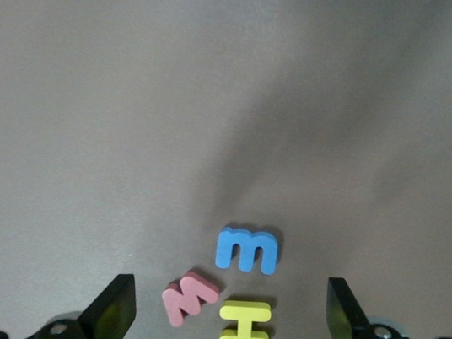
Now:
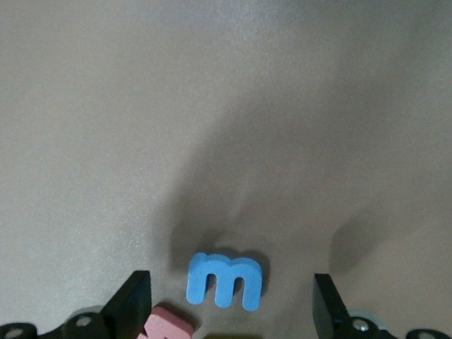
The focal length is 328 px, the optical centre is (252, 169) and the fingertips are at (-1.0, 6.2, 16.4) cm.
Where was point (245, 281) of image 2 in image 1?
[263, 250]
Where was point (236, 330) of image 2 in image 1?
[255, 291]
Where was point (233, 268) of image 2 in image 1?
[254, 239]
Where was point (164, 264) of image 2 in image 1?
[195, 236]
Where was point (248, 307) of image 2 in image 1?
[265, 272]
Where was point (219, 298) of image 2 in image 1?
[242, 264]
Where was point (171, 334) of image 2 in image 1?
[202, 293]
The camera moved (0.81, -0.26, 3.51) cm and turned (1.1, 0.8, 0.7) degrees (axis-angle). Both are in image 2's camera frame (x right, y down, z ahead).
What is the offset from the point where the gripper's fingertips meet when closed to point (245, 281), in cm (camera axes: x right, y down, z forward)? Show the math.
In image 1: (263, 250)
Lens distortion: small
Corrected for the turn = (263, 250) rotated by (-1.1, -0.8, -0.7) degrees = (259, 257)
Shift in y = 257 − 281 = -24 px
Pixels from centre = 257 − 169 = 88 px
Depth = (focal length × move down − pixels from centre × move ahead) / shift = (328 × (-0.26) − 88 × 3.51) / (-24) = (-85.28 − 308.88) / (-24) = -394.16 / (-24) = 16.4 cm
Right of the camera = (x − centre x) × depth / focal length = (245 − 252) × 16.4 / 328 = -0.3 cm
Down from the camera = (y − centre y) × depth / focal length = (281 − 169) × 16.4 / 328 = 5.6 cm
Offset = (right, down, depth) − fingertips = (-0.3, 5.6, 16.4) − (-1.0, 6.2, 16.4) = (0.7, -0.6, 0.0) cm
Would closing now pinch that exact spot? yes
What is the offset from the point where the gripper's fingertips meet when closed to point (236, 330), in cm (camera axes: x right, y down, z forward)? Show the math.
In image 1: (255, 291)
Lens distortion: small
Corrected for the turn = (255, 291) rotated by (-1.1, -0.8, -0.7) degrees = (252, 298)
Shift in y = 298 − 330 = -32 px
Pixels from centre = 298 − 169 = 129 px
Depth = (focal length × move down − pixels from centre × move ahead) / shift = (328 × (-0.26) − 129 × 3.51) / (-32) = (-85.28 − 452.79) / (-32) = -538.07 / (-32) = 16.8 cm
Right of the camera = (x − centre x) × depth / focal length = (236 − 252) × 16.8 / 328 = -0.8 cm
Down from the camera = (y − centre y) × depth / focal length = (330 − 169) × 16.8 / 328 = 8.2 cm
Offset = (right, down, depth) − fingertips = (-0.8, 8.2, 16.8) − (-1.0, 6.2, 16.4) = (0.2, 2.0, 0.4) cm
Would closing now pinch that exact spot? no
